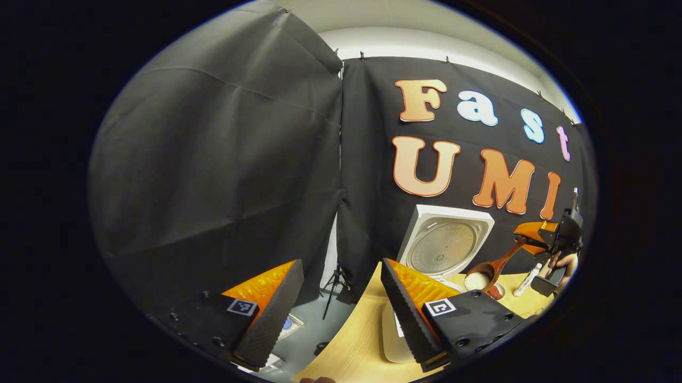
The range from the camera to the surface at (381, 206) is 36.3 inches.
The distance from the camera to the surface at (376, 185) is 36.3 inches.
From where the picture was taken, the surface at (204, 157) is about 10.3 inches away.
Between the surface at (295, 222) and the surface at (367, 242), the one more in the foreground is the surface at (295, 222).
Measured from the camera, the surface at (341, 274) is 42.9 inches away.
The surface at (274, 134) appears at a camera distance of 17.7 inches.
Measured point to point, the surface at (274, 134) and the surface at (381, 206) are 27.2 inches apart.
